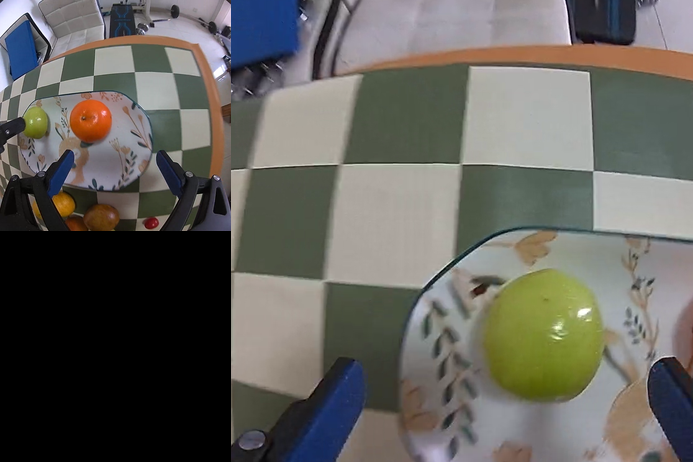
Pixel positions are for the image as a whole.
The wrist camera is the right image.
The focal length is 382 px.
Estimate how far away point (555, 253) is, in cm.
19.7
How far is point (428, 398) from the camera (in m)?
0.186
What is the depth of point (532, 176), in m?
0.226
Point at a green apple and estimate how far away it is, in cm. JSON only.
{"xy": [542, 335], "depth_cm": 15.5}
